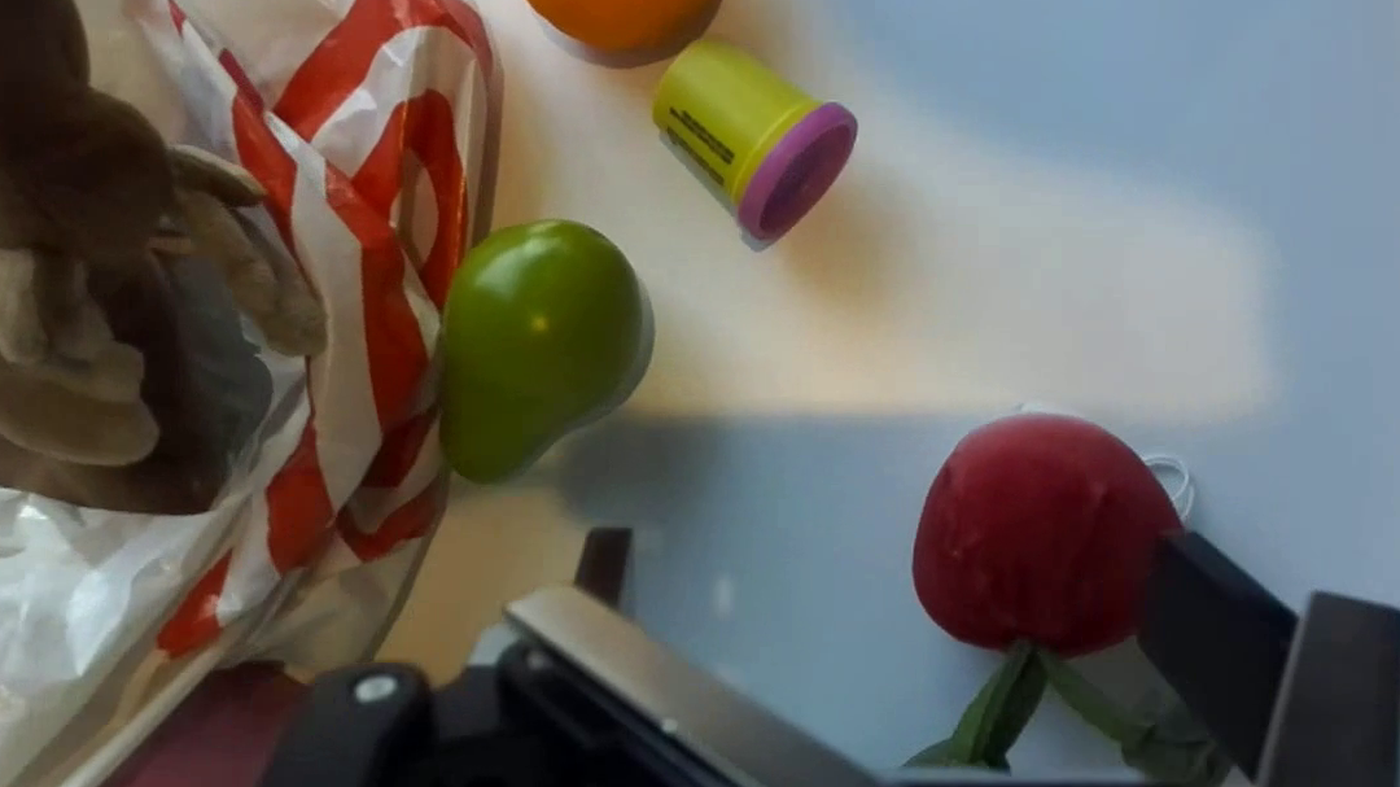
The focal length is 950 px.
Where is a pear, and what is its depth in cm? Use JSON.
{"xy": [541, 348], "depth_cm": 29.9}
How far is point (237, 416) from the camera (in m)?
0.301
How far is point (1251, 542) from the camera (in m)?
0.320
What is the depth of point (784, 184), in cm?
30.5
